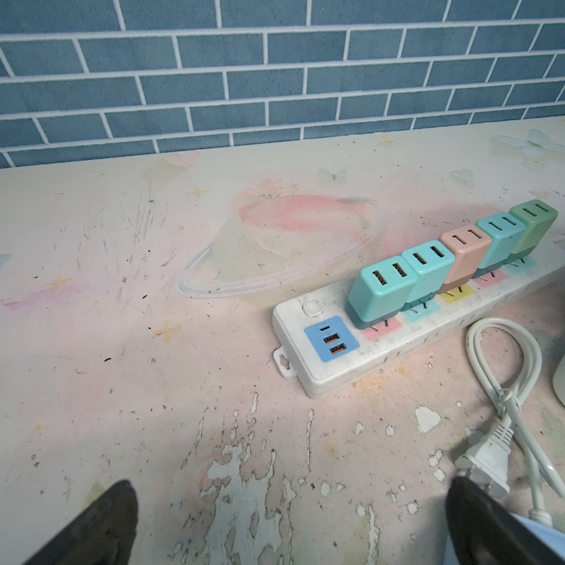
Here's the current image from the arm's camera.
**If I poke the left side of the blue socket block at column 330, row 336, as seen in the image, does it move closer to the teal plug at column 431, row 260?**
yes

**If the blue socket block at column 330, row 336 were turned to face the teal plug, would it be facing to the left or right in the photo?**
right

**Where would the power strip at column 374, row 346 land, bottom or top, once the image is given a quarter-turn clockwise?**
bottom

